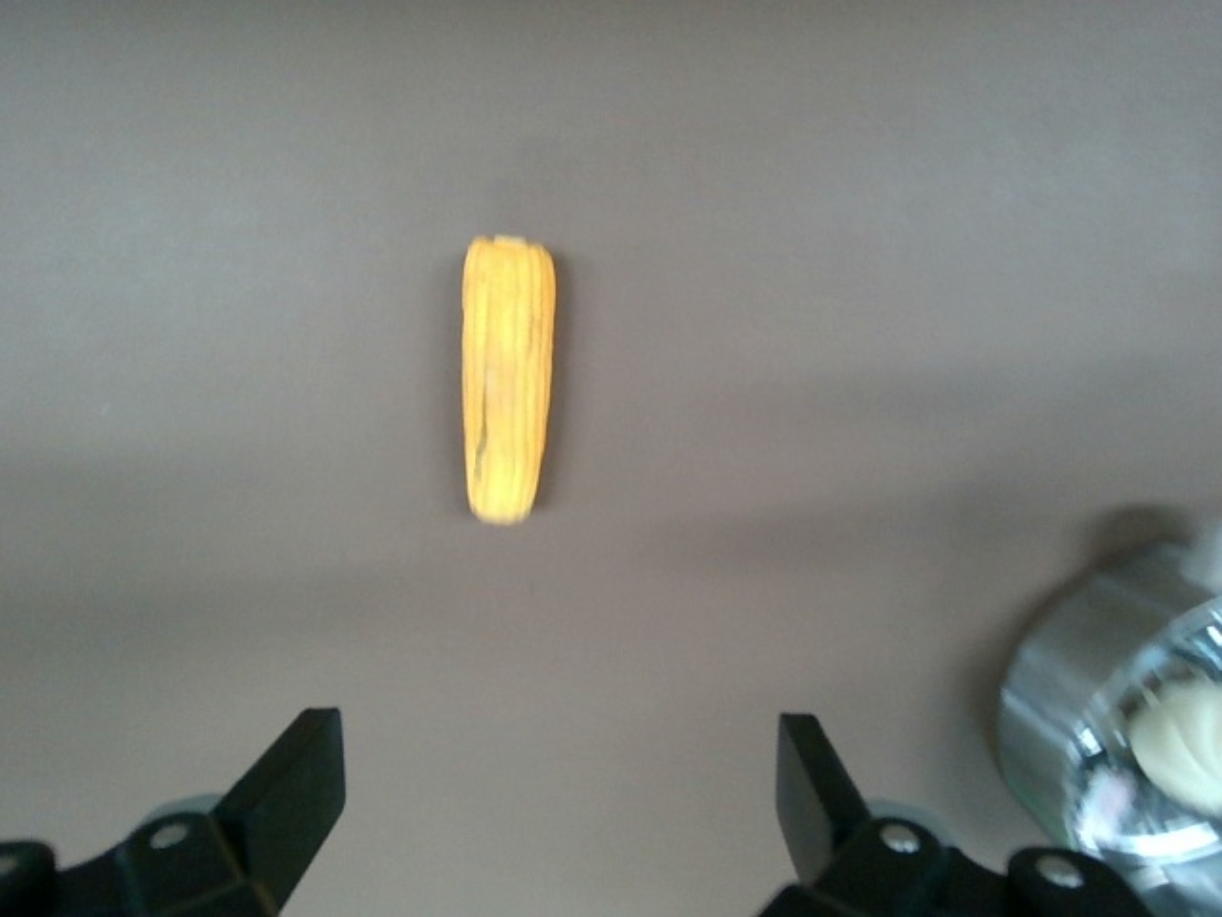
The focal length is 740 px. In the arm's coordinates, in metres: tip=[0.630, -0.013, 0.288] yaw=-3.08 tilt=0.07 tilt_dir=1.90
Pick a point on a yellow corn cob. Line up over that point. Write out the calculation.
Yellow corn cob: at (506, 272)
Spot straight below the gripper: (584, 471)
Offset right in the picture ~ -0.037 m
Offset up in the picture ~ 0.115 m
Picture right, in the arm's axes = (cos(yaw), sin(yaw)) = (cos(-3.08), sin(-3.08)) = (-0.998, -0.062)
Picture up, in the arm's axes = (-sin(yaw), cos(yaw)) = (0.062, -0.998)
Move = offset right * picture right + offset up * picture up = -0.037 * (-0.998, -0.062) + 0.115 * (0.062, -0.998) = (0.044, -0.112) m
Target = tip + move = (0.630, -0.013) + (0.044, -0.112) = (0.674, -0.125) m
Distance to move = sqrt(0.044**2 + (-0.112)**2) = 0.120 m
Lined up to begin with (within 0.02 m)? 0.120 >= 0.02, so no
